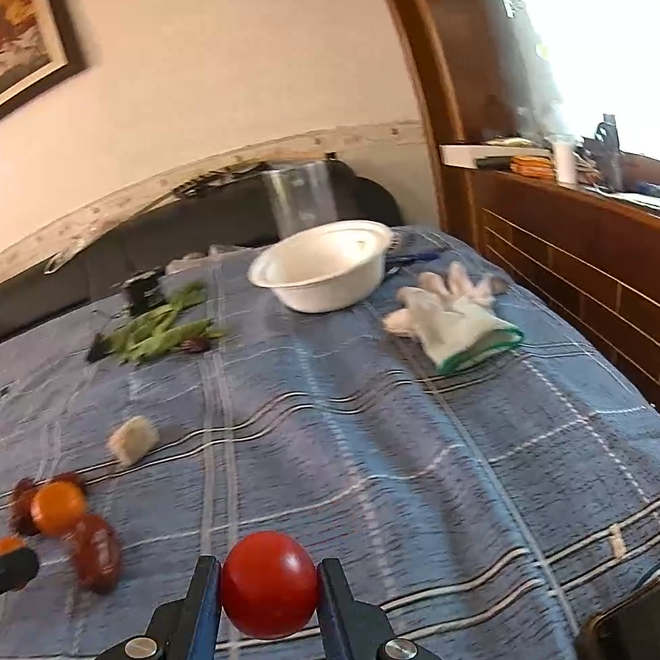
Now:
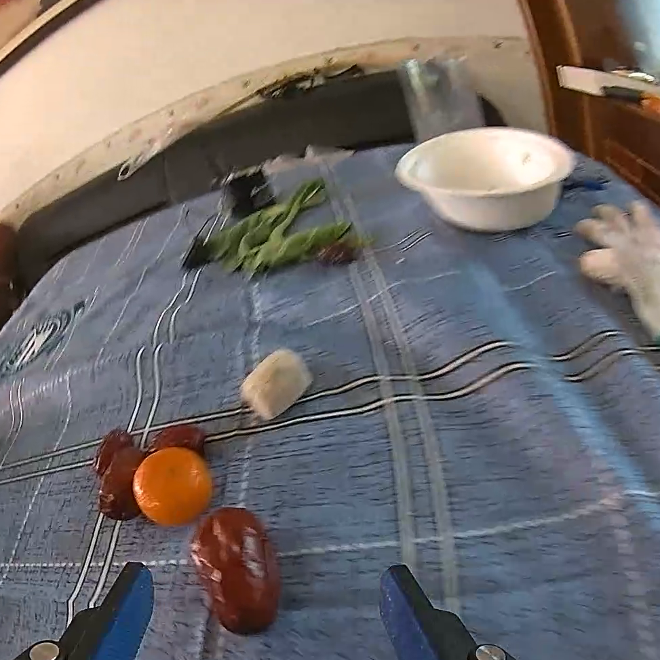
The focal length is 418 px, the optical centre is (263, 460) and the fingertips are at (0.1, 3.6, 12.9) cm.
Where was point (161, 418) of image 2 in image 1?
[58, 472]
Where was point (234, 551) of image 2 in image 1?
[89, 537]
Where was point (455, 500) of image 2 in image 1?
[242, 502]
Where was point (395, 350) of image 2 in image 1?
[221, 411]
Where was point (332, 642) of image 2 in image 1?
[151, 596]
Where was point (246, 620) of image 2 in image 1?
[94, 580]
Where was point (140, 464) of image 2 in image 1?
[36, 493]
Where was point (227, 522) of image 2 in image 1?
[87, 522]
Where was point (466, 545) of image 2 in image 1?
[247, 528]
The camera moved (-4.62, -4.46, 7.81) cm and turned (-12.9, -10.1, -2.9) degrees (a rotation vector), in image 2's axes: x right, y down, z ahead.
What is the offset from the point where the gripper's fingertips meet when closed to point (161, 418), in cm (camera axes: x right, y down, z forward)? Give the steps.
Same point in image 1: (58, 472)
Lens distortion: significant, but it mostly cancels in the depth
Without the rotation = (58, 472) rotated by (12.9, 10.1, 2.9) degrees = (142, 371)
Parallax in y = 371 - 418 = -47 px
Pixels from centre = 371 - 460 = -89 px
Depth = (focal length * move down - pixels from centre * move ahead) / parallax = (418 * (-4.46) - (-89) * 7.81) / (-47) = (-1864.28 - (-695.09)) / (-47) = -1169.19 / (-47) = 24.9 cm
Right of the camera ≈ -6.3 cm
Down from the camera ≈ -2.6 cm
From the fingertips = (right, down, depth) - fingertips = (-6.3, -2.6, 24.9) - (0.1, 3.6, 12.9) = (-6.4, -6.2, 12.0) cm
Between the fingers? no
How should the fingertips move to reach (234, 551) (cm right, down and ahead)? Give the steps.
Same point in image 1: (89, 537)
Lens distortion: significant, but it mostly cancels in the depth
Without the rotation = (89, 537) rotated by (12.9, 10.1, 2.9) degrees = (171, 434)
Parallax in y = 434 - 551 = -117 px
Pixels from centre = 434 - 460 = -26 px
Depth = (focal length * move down - pixels from centre * move ahead) / parallax = (418 * (-4.46) - (-26) * 7.81) / (-117) = (-1864.28 - (-203.06)) / (-117) = -1661.22 / (-117) = 14.2 cm
Right of the camera = (x - centre x) * depth / focal length = (234 - 263) * 14.2 / 418 = -1.0 cm
Down from the camera = (y - centre y) * depth / focal length = (551 - 460) * 14.2 / 418 = 3.1 cm
From the fingertips = (right, down, depth) - fingertips = (-1.0, 3.1, 14.2) - (0.1, 3.6, 12.9) = (-1.1, -0.5, 1.3) cm
Between the fingers? maybe
